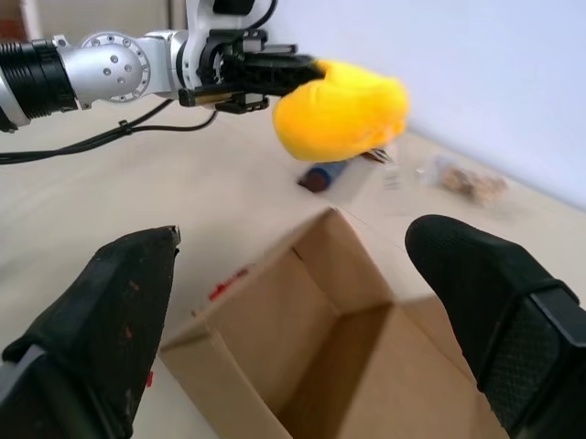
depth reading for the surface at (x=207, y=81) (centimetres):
28.2
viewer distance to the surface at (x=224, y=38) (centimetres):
26.9
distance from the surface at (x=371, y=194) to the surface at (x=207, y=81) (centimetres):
32.0
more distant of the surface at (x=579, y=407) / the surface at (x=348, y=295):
surface at (x=348, y=295)
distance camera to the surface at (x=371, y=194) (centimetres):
53.2
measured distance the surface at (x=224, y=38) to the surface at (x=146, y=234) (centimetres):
23.0
